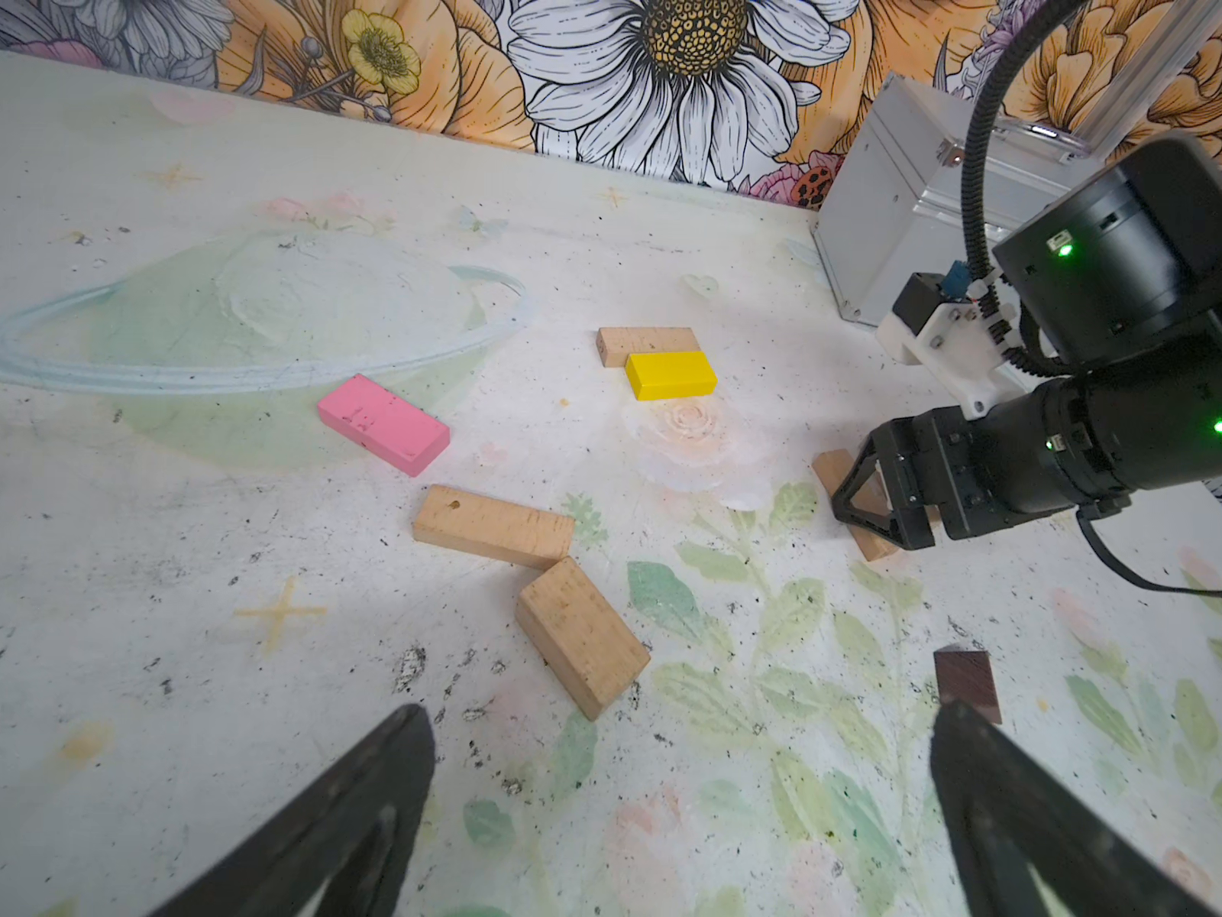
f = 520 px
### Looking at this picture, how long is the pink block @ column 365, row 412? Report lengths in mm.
63 mm

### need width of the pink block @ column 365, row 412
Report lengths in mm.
31 mm

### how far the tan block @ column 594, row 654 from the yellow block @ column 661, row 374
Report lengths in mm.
193 mm

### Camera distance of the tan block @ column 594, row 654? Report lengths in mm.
225 mm

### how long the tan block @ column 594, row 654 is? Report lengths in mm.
60 mm

